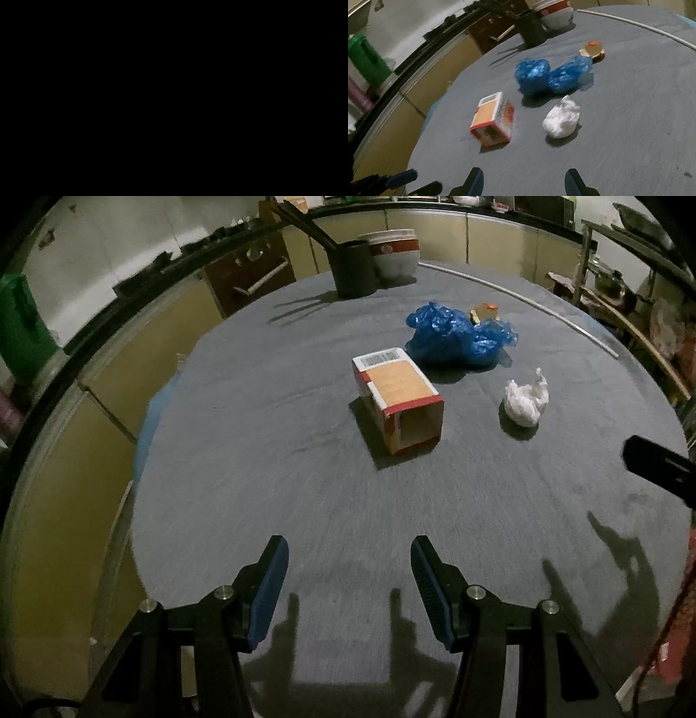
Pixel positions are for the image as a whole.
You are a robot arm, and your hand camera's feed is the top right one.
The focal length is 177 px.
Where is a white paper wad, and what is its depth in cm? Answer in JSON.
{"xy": [561, 118], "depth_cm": 21.2}
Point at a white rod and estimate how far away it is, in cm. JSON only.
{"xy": [648, 28], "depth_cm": 28.9}
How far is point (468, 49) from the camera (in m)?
0.77
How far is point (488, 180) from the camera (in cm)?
24.3
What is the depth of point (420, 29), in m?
1.02
